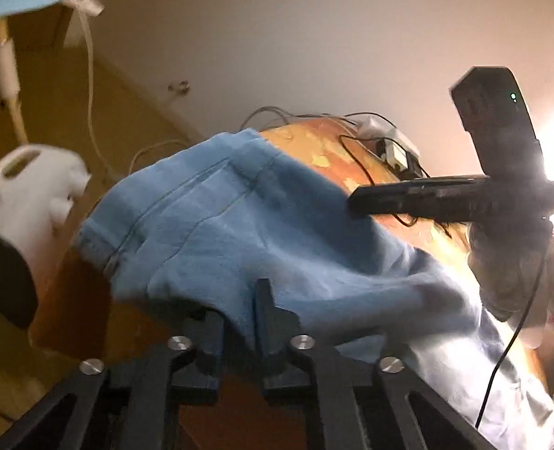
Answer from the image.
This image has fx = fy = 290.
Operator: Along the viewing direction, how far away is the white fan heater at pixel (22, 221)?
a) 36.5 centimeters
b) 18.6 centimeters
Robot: b
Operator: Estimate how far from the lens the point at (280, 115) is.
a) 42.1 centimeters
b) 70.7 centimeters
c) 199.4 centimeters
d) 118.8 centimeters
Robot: b
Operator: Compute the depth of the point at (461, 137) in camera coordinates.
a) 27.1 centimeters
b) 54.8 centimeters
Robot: b
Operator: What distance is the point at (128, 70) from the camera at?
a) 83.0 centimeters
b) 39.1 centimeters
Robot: a
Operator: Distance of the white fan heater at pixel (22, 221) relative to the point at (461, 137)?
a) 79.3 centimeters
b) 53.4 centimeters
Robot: a
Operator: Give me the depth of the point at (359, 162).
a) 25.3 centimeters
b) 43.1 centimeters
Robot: b
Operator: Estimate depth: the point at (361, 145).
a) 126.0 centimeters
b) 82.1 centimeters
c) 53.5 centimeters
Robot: c
